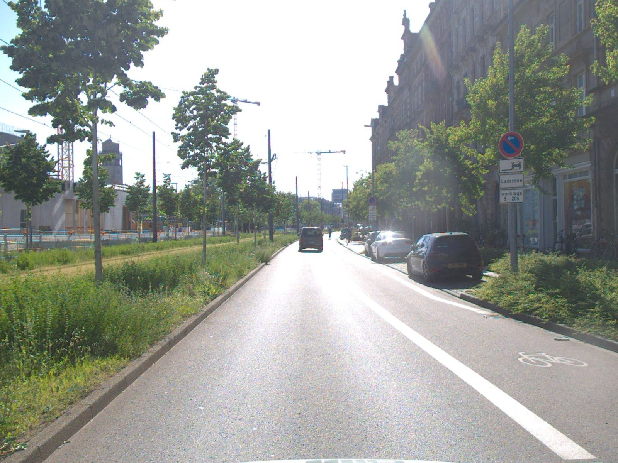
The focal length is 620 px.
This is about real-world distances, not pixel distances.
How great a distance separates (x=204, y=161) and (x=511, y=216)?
21.1m

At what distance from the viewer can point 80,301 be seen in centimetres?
780

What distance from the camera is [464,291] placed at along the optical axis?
15.1 m

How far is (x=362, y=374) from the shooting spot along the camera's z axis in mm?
6805

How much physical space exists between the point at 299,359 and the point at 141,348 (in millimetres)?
1892

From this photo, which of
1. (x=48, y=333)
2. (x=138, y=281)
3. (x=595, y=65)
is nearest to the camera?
(x=48, y=333)

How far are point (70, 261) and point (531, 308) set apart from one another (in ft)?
78.4

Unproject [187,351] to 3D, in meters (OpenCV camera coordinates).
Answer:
(-1.52, 1.44, 7.90)

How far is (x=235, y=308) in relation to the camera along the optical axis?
12218 millimetres

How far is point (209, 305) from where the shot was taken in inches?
462

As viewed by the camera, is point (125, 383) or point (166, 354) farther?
point (166, 354)

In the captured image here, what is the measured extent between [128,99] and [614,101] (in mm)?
15981

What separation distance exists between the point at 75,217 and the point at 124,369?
7658 cm

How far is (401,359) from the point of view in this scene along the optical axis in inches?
300

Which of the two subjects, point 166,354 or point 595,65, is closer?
point 166,354

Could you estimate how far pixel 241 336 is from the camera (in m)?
9.04

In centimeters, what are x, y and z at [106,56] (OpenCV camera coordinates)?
(-280, -231, 867)

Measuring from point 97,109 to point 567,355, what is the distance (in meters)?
7.28

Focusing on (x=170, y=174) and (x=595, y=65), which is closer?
(x=595, y=65)

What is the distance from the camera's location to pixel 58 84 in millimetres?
8861

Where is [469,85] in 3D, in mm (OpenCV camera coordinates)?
(5261, -4599, 20377)

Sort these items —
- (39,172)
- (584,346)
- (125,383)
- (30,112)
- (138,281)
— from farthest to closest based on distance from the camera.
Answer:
(39,172)
(138,281)
(30,112)
(584,346)
(125,383)

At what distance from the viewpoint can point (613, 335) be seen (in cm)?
866
